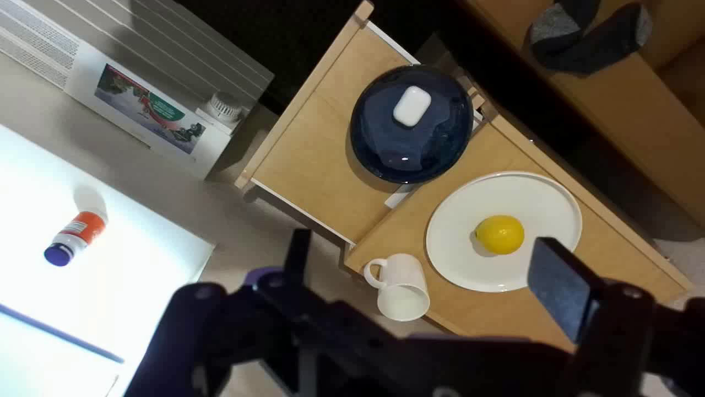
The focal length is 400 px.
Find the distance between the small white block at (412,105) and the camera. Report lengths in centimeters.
63.7 centimeters.
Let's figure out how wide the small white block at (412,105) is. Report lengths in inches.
I'd say 1.8 inches.
